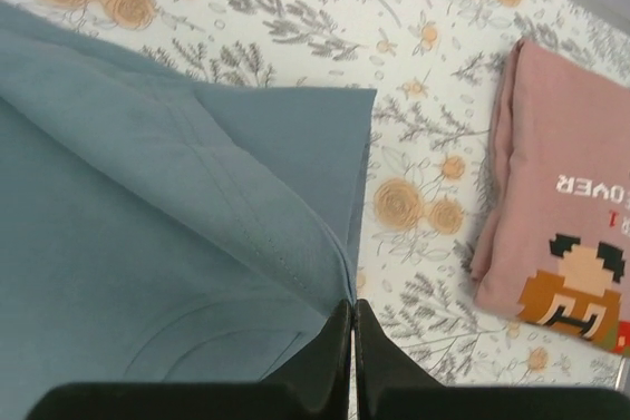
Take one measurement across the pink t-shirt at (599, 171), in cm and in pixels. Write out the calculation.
Physical size ≈ 20.6 cm
Opposite edges: (559, 331), (621, 85)
Size in pixels = √((621 − 559)² + (331 − 85)²) = 254 px
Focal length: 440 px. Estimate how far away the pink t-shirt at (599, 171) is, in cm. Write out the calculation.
Distance = focal length × physical size / size in pixels = 440 × 20.6 / 254 = 35.7 cm
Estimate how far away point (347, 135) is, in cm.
31.3
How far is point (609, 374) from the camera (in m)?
0.384
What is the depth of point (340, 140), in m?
0.310
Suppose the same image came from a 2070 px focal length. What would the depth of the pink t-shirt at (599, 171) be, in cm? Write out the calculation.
Distance = focal length × physical size / size in pixels = 2070 × 20.6 / 254 = 167.9 cm
